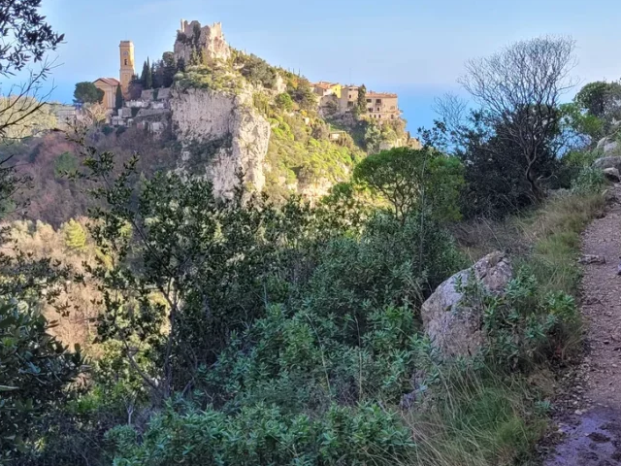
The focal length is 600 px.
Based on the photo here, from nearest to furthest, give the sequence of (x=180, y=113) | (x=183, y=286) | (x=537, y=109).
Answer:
(x=183, y=286), (x=537, y=109), (x=180, y=113)

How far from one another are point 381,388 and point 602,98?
789 inches

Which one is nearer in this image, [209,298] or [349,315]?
[349,315]

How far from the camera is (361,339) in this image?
5693 mm

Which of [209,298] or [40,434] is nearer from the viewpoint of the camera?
[40,434]

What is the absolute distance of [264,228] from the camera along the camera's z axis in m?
7.94

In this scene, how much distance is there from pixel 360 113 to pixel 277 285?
191 ft

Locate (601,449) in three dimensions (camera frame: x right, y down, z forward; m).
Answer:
(1.61, 1.21, 3.21)

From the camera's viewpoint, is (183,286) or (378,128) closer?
(183,286)

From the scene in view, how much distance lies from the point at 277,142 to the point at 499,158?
39658mm

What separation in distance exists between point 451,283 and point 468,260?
1.84 meters

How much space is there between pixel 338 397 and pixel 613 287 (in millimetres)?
3044

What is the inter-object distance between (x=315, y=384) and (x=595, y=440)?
2.09 m

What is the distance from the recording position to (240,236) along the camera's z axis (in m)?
7.26

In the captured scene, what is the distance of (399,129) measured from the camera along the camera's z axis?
59309 millimetres

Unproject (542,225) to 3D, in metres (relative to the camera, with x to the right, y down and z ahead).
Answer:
(3.37, -0.10, 8.41)

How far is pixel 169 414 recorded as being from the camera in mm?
4147

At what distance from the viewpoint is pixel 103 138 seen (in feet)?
138

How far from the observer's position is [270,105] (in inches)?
2149

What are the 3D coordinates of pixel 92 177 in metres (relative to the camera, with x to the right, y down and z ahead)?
(-2.22, -0.58, 6.52)

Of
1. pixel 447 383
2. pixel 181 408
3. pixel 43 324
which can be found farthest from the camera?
pixel 181 408

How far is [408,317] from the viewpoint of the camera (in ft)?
17.4

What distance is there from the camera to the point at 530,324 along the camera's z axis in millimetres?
4341
